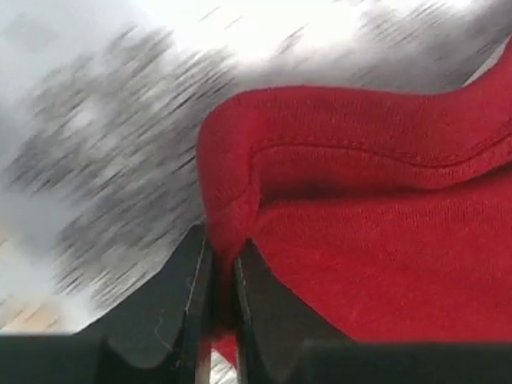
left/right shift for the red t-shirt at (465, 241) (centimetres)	right by 7
